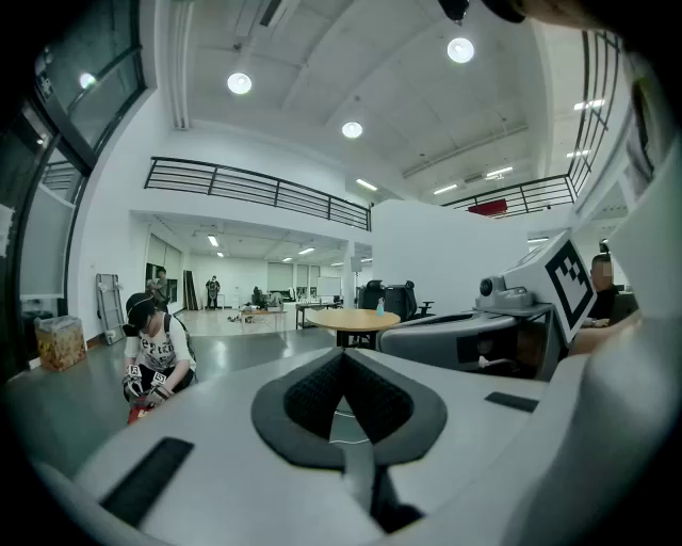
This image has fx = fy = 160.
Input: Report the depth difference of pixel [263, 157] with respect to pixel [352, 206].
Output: around -5.5 feet
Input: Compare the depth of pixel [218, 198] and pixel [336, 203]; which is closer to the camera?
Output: pixel [218, 198]
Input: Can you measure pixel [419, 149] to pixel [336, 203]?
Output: around 12.7 feet
